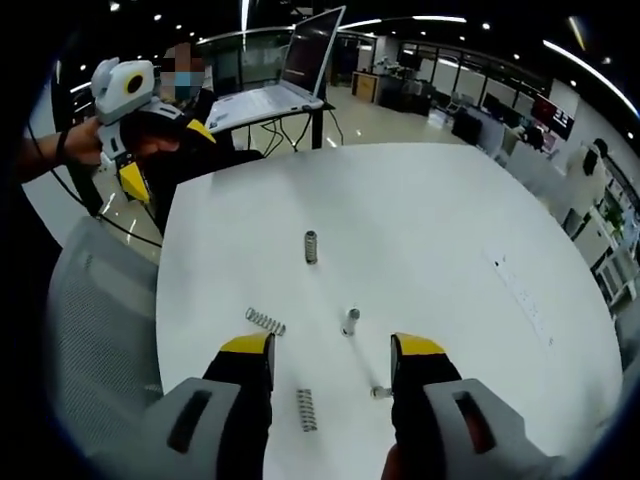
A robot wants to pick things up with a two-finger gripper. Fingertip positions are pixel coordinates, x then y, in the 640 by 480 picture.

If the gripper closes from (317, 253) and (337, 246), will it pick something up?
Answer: No

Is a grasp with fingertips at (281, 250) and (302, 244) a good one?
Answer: No

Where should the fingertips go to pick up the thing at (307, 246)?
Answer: [[297, 249], [324, 249]]

